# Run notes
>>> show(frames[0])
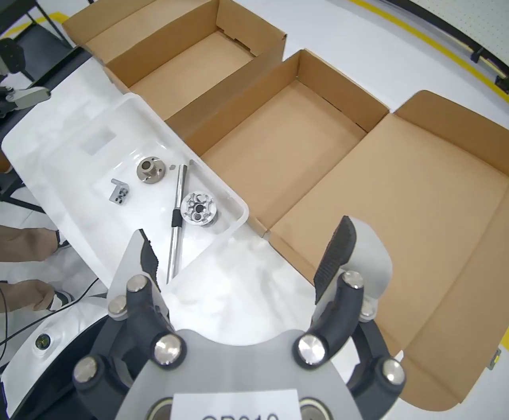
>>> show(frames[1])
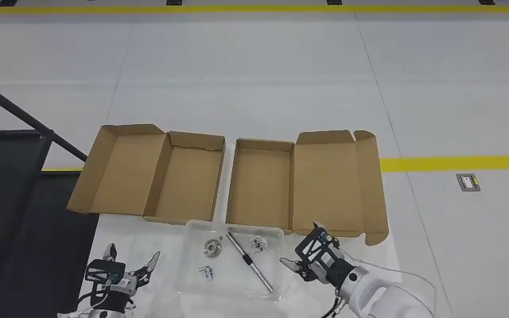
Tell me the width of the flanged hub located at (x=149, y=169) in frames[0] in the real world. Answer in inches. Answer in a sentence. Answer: I'd estimate 2 in.
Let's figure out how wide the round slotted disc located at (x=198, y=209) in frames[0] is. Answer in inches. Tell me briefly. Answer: About 3 in, judging by the image.
